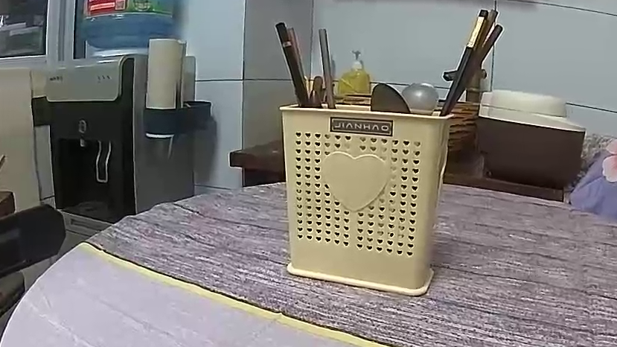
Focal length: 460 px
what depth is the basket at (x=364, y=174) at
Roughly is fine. The basket at (x=364, y=174) sits about 0.38m away.
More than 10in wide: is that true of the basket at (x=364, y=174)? No.
